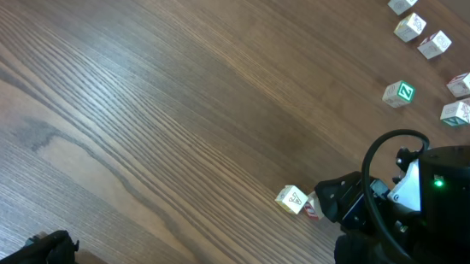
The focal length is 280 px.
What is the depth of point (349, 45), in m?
0.48
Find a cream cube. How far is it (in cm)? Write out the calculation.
Position in the image: (435, 44)
Opposite edges: (428, 38), (442, 53)
Size in pixels = sqrt((442 - 428)^2 + (53 - 38)^2) = 21 px
Real size ≈ 3.7 cm
Distance from the camera = focal length * real size / size in pixels = 280 * 3.7 / 21 = 49.3 cm
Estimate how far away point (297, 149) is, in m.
0.44
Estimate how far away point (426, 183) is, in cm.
21.9
